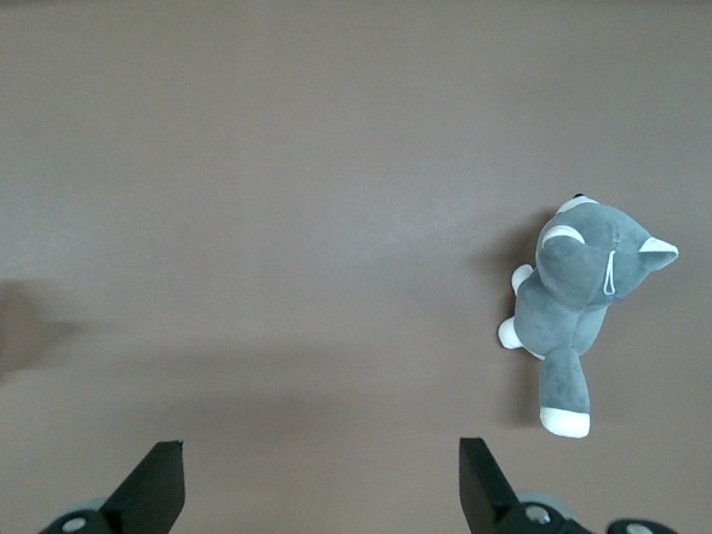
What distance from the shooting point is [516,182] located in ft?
2.069

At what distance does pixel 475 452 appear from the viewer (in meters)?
0.134

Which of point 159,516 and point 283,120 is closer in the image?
point 159,516

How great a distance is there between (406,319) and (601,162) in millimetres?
337

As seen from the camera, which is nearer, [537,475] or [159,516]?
[159,516]

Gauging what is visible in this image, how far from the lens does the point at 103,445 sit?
2.016 ft

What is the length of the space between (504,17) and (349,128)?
0.258m

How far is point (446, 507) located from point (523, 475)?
0.373 feet

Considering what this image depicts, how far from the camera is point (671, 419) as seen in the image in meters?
0.629

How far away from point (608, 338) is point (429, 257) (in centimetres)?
26.7

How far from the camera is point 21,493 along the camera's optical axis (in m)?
0.611

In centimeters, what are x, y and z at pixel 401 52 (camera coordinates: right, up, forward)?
(6.1, 28.7, 63.0)

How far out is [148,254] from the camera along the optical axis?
0.619m

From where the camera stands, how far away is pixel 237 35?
628 mm

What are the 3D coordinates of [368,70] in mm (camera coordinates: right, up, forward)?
(17, 262, 629)

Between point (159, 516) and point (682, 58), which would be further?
point (682, 58)

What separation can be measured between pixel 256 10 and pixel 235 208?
0.880 feet

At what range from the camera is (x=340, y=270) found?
24.60 inches

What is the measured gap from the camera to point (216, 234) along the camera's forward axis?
621 millimetres

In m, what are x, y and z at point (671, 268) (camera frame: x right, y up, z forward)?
(0.428, -0.002, 0.632)

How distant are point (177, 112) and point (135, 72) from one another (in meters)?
0.079
